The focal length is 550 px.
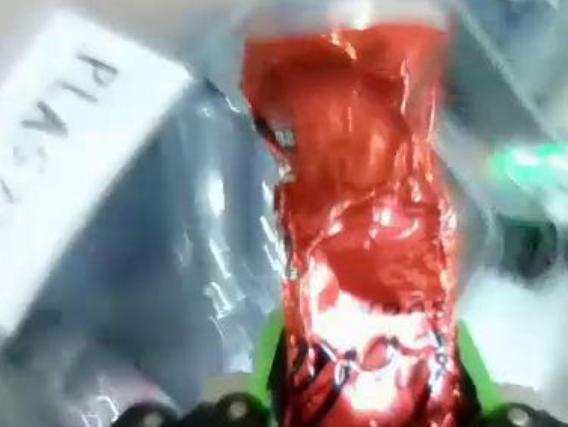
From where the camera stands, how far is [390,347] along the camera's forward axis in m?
0.12

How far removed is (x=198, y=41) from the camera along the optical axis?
31.4cm

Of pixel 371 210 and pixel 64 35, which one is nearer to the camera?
pixel 371 210

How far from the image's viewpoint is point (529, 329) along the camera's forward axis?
733 millimetres

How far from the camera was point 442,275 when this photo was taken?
12.1 centimetres

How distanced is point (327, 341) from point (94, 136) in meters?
0.14

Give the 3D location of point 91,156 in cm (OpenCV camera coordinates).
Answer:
(-7.6, -2.2, 20.5)

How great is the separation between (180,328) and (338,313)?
0.740 ft

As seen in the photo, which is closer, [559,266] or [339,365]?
[339,365]

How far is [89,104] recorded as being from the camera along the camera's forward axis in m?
0.21

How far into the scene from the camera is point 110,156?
203 mm

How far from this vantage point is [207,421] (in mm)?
106

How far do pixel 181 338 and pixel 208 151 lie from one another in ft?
0.38

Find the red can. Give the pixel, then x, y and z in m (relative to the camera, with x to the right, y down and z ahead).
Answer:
(365, 279), at (0.018, 0.015, 0.120)

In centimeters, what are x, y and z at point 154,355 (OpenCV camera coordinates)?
(-8.0, 8.6, 32.1)

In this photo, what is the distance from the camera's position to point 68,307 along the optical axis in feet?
0.96

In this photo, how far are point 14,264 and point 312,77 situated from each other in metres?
0.14

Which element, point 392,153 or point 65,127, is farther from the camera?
point 65,127
